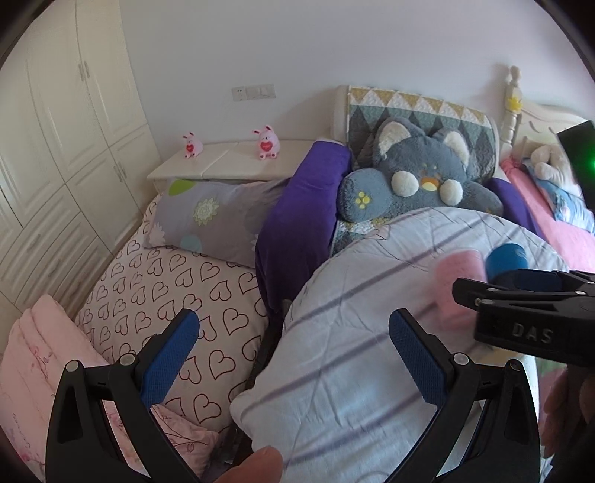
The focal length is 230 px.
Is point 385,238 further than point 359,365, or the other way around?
point 385,238

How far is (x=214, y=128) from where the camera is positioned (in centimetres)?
124.7

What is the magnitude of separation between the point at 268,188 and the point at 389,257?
2.201ft

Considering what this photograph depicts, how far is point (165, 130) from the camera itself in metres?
1.35

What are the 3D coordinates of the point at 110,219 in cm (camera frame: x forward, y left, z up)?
(124.3, 128.5, 18.1)

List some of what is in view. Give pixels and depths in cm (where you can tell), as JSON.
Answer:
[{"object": "white wardrobe", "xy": [56, 149]}, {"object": "pink cup", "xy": [460, 266], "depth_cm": 17.8}, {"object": "heart-print mattress", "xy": [167, 294], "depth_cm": 78.2}, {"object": "grey pillow", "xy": [219, 216], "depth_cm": 84.9}]

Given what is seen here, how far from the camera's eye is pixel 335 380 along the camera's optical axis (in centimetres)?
17.3

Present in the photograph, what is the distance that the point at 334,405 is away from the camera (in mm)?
156

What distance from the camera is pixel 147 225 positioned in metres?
1.07

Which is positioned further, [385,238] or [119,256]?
[119,256]

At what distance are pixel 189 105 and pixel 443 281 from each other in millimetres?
1567

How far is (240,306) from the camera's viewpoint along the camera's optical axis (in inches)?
28.28

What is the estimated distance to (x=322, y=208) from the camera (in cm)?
60.6

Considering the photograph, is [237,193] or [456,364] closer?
[456,364]

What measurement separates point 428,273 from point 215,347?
626mm

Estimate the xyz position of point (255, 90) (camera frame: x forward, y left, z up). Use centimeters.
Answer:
(100.8, 19.3, 81.6)

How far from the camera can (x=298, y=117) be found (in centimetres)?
106.4

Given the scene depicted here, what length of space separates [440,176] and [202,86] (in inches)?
52.18
